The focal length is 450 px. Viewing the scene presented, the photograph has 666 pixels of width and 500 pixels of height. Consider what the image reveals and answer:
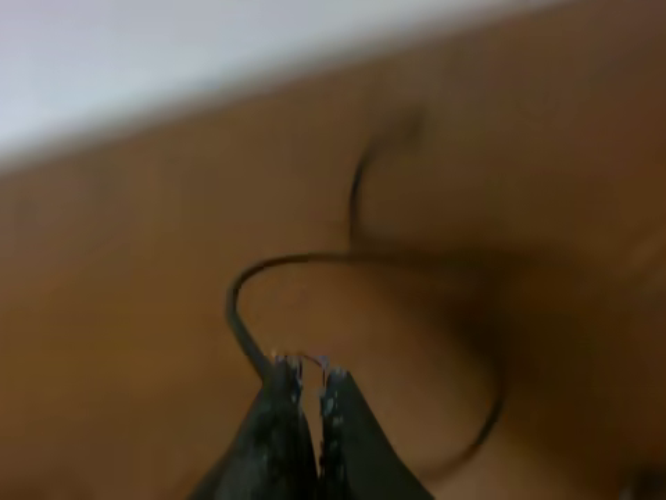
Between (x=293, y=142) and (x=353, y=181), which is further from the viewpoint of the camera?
(x=293, y=142)

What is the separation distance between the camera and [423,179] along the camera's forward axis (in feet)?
1.303

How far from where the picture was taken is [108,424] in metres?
0.354

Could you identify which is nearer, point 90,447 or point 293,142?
point 90,447

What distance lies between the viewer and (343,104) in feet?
1.481

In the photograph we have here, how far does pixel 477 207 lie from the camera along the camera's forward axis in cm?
37.6

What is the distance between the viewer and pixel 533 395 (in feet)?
1.013

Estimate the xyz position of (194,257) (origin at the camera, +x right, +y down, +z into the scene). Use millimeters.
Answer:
(-127, 7, 407)

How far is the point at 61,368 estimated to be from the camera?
38.3 cm

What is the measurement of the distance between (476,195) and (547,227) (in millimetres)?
59

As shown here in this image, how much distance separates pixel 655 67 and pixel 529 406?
31.4 cm

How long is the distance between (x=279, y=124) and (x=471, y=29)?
21.6 centimetres

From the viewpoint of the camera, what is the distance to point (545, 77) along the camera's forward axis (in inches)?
16.48

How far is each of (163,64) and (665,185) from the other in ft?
1.700

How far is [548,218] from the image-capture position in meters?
0.361

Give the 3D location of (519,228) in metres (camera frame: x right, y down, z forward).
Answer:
(0.146, -0.017, 0.362)

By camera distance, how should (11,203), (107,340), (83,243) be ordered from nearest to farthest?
(107,340)
(83,243)
(11,203)
